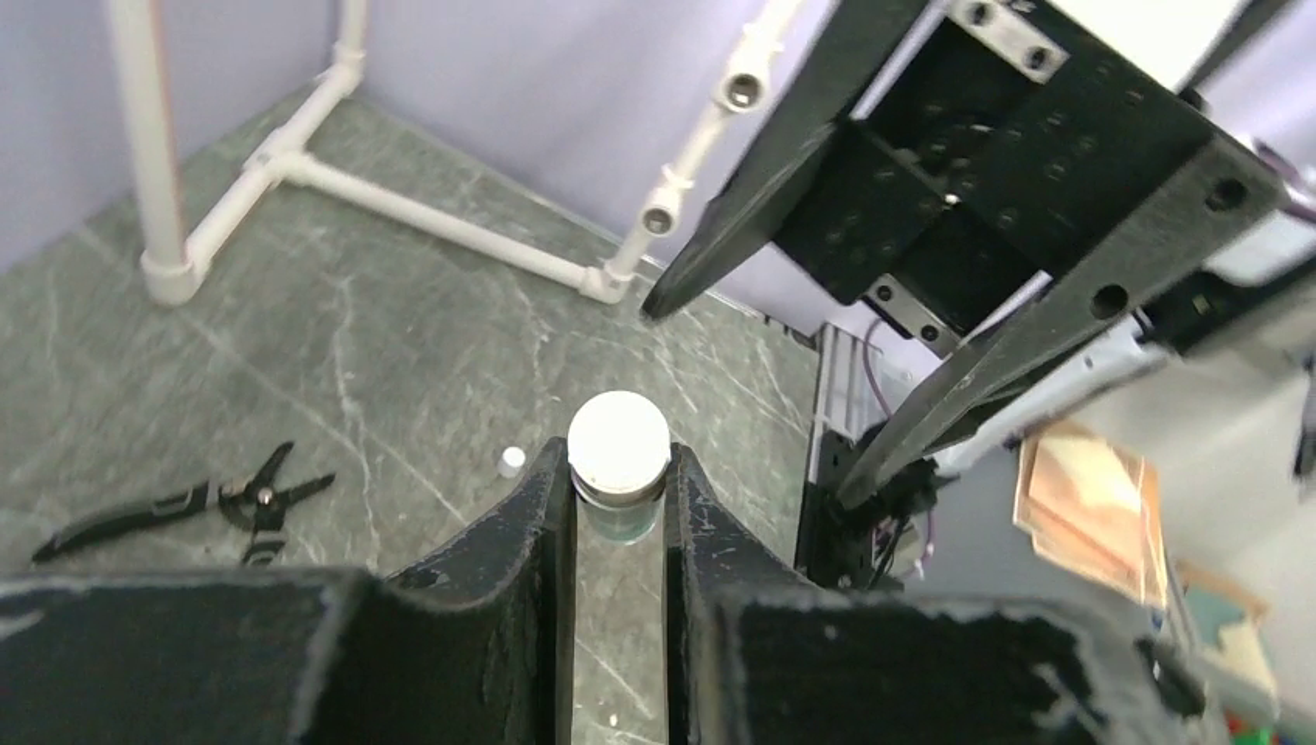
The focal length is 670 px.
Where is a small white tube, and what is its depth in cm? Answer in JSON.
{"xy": [308, 171], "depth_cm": 66.7}
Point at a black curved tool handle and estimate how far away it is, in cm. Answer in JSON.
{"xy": [134, 516], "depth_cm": 44.7}
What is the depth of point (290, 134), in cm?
68.3
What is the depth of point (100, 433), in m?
0.475
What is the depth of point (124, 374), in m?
0.505
